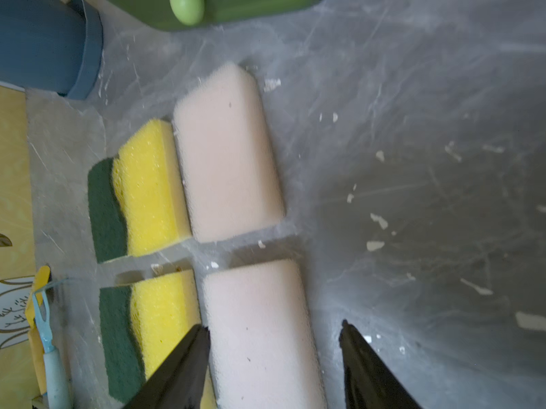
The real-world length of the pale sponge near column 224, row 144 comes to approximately 11.3 centimetres.
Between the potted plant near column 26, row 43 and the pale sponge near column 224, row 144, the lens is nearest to the pale sponge.
